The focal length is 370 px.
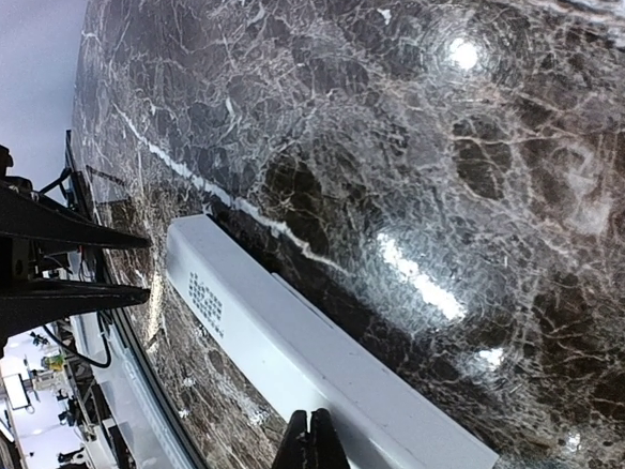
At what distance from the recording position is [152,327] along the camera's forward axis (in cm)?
27.6

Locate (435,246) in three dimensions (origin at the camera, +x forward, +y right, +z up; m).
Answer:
(0.091, 0.031, -0.003)

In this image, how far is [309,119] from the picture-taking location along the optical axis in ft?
0.38

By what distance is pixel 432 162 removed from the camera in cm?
8.8

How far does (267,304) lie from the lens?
4.65 inches

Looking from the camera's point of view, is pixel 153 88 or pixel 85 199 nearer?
pixel 153 88

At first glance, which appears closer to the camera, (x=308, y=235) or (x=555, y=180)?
(x=555, y=180)

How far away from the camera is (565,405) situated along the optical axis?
68mm

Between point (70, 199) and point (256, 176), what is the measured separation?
459 millimetres

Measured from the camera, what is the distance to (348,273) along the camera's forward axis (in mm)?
114

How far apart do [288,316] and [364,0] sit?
10.0 centimetres

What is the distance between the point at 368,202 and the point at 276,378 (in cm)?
6.0

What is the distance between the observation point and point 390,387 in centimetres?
9.7

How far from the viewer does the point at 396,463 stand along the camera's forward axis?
0.08 meters

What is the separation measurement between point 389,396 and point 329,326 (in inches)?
1.26

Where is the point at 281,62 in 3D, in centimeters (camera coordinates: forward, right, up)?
(12.0, -1.1, 6.1)

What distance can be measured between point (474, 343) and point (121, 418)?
697 mm

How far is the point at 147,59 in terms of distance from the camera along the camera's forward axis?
0.694 ft

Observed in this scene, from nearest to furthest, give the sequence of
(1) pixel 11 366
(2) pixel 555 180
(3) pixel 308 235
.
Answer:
(2) pixel 555 180
(3) pixel 308 235
(1) pixel 11 366

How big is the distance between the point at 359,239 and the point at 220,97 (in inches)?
3.64

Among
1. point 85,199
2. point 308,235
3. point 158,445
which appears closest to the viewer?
point 308,235

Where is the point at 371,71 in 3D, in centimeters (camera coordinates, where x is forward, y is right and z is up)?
(9.5, 1.7, 4.6)

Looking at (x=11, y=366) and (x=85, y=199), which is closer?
(x=85, y=199)
